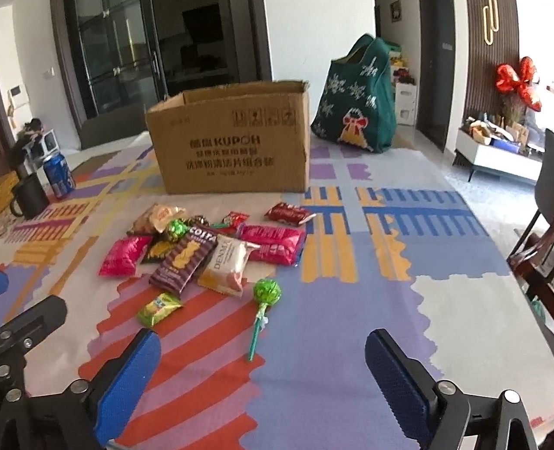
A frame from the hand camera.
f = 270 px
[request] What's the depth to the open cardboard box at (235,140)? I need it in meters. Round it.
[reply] roughly 0.35 m
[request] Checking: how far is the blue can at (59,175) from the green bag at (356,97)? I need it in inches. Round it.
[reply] roughly 27 in
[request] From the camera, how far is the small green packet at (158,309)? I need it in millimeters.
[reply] roughly 223 mm
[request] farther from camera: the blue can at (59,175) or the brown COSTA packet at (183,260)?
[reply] the blue can
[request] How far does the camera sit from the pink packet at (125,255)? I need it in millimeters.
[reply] roughly 273 mm
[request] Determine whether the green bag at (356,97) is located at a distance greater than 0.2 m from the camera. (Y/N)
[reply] Y
